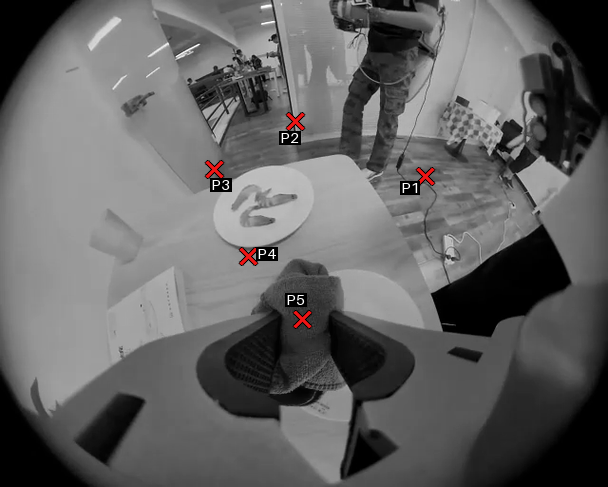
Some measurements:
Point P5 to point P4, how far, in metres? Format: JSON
{"answer_m": 0.113}
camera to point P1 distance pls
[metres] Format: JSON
{"answer_m": 1.196}
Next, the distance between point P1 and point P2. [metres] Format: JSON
{"answer_m": 1.523}
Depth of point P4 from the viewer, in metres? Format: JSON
{"answer_m": 0.173}
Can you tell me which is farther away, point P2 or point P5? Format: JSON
{"answer": "point P2"}
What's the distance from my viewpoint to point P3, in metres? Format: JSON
{"answer_m": 1.172}
